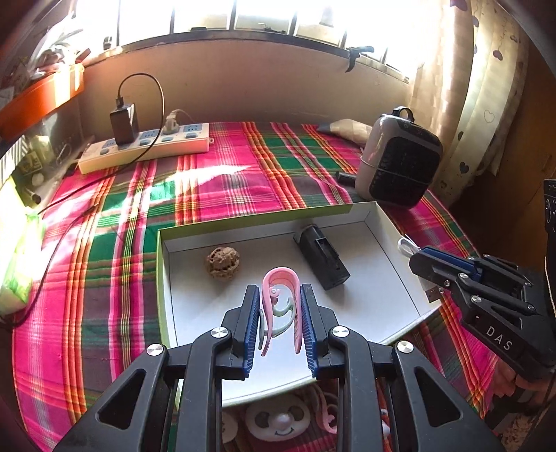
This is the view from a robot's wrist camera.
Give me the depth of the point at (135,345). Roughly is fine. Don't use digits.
One hundred thirty-two millimetres

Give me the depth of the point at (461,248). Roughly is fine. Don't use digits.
Two hundred seventy-eight millimetres

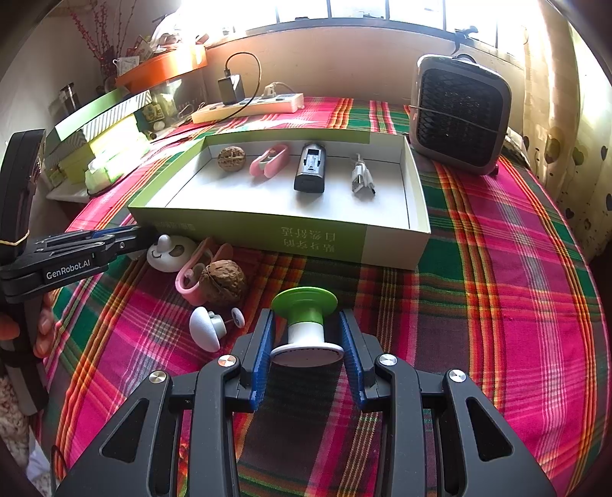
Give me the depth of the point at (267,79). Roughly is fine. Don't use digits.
Five hundred five millimetres

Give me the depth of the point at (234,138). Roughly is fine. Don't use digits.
Two hundred fifty-two millimetres

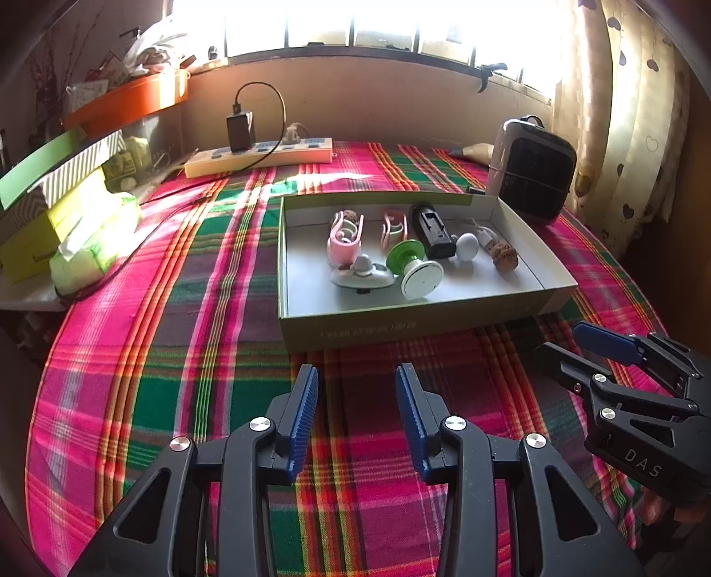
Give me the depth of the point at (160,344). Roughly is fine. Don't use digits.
One hundred sixty-three millimetres

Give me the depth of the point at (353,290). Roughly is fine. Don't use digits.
Two hundred five millimetres

